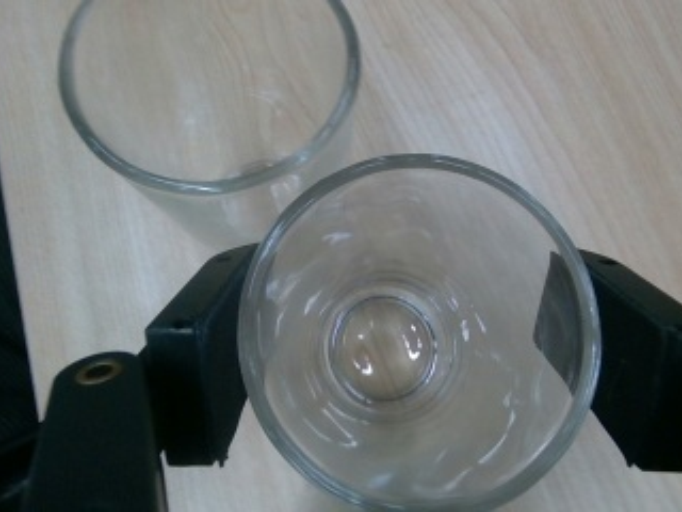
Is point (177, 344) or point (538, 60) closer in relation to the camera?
point (177, 344)

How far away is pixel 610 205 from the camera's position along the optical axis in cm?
21.1

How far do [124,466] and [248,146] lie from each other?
6.91 inches

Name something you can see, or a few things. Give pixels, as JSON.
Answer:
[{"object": "clear glass", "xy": [418, 331]}]

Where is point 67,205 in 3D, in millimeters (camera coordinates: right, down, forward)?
(-119, -22, 206)

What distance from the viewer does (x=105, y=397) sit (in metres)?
0.06

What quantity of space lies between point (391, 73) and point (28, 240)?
0.18m

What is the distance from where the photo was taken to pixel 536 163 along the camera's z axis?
216 mm

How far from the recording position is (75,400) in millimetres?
64

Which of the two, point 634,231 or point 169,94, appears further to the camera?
point 634,231

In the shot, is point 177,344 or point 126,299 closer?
point 177,344

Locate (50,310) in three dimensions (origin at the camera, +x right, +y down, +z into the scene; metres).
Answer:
(-0.119, 0.022, 0.195)

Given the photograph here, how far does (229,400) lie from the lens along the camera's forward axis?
0.08 metres

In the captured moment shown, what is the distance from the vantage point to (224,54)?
185mm

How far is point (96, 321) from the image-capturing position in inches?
7.65

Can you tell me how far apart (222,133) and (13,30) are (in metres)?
0.12

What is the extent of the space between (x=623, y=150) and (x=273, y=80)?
17.1 cm

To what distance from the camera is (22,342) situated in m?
0.24
